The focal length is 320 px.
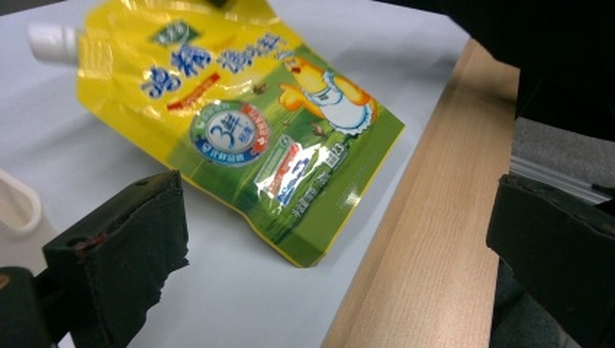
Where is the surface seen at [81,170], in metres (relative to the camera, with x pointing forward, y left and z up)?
(0.203, 0.147, 0.003)

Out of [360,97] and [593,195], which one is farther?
[593,195]

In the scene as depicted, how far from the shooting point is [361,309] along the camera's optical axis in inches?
6.67

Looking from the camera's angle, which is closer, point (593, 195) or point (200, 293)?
point (200, 293)

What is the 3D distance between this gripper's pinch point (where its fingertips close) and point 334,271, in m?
0.068

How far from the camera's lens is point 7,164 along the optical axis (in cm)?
20.3

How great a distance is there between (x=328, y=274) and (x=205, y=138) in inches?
3.82

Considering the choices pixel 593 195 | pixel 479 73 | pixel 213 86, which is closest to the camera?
pixel 213 86

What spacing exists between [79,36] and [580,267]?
23.6 centimetres

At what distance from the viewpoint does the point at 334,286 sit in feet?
0.524

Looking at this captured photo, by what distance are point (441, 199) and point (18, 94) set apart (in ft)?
1.154

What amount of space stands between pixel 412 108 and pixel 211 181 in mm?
199

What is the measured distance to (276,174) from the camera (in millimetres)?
170

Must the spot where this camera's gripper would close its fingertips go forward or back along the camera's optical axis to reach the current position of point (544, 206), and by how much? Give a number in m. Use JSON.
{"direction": "back", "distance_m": 0.042}

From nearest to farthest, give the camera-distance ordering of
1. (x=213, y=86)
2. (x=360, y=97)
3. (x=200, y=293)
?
(x=200, y=293)
(x=213, y=86)
(x=360, y=97)

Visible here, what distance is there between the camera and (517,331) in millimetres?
177

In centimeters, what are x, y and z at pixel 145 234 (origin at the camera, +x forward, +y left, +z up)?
(7.2, 3.7, -1.4)

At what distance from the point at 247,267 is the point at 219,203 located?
4.7 cm

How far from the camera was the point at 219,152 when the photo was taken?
0.167 metres

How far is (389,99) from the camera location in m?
0.293

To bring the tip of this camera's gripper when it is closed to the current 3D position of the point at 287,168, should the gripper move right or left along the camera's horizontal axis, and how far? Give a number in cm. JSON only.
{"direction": "left", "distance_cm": 2.1}

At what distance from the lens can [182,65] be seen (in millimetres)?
184

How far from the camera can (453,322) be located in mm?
168

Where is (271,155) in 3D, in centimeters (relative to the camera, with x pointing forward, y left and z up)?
(17.3, 2.0, 1.0)

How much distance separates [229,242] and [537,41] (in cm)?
31.4

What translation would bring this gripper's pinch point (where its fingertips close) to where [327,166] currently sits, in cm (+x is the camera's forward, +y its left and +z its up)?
(6.6, -0.1, 1.2)

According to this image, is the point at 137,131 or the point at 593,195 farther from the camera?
the point at 593,195
